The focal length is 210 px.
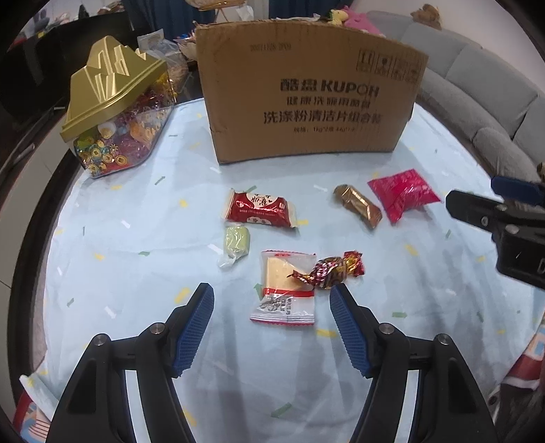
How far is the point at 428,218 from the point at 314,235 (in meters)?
0.137

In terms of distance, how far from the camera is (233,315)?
14.3cm

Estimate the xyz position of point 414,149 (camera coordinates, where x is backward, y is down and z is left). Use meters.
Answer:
(-0.265, -0.114, -0.218)

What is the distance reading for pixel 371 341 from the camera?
0.067 meters

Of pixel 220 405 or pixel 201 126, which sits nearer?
pixel 220 405

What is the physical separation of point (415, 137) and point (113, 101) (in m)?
0.439

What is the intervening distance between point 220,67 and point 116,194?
0.628 feet

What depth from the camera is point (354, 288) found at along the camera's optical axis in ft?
0.503

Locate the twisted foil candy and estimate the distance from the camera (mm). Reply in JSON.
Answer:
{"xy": [328, 272], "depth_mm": 144}

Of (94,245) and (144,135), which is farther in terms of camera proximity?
(144,135)

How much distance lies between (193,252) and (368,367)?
0.506 ft

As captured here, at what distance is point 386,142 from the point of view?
0.775ft

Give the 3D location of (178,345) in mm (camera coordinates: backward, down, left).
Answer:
(-65, 46, 36)

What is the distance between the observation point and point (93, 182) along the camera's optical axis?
9.00 inches

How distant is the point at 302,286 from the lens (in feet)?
0.478

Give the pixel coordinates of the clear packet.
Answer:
[287,287]

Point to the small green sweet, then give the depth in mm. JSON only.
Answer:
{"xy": [236, 241], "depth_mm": 170}

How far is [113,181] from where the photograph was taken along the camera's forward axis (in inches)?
8.93

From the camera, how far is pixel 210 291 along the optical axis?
0.373 feet

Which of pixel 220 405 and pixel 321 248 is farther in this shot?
pixel 321 248

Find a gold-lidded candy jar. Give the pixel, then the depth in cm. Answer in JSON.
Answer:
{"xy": [114, 109], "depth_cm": 16.8}
